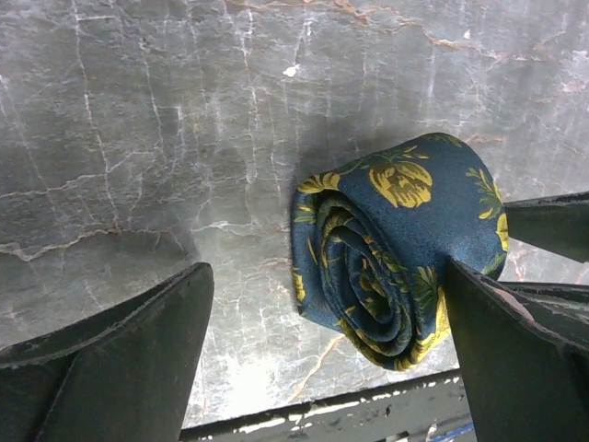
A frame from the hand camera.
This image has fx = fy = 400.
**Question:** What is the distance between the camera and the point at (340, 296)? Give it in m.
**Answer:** 0.168m

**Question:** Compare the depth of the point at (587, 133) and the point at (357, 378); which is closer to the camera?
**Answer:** the point at (357, 378)

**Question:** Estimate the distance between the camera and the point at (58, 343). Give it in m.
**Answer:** 0.082m

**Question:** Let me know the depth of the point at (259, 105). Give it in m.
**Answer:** 0.151m

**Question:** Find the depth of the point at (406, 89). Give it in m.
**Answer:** 0.186m

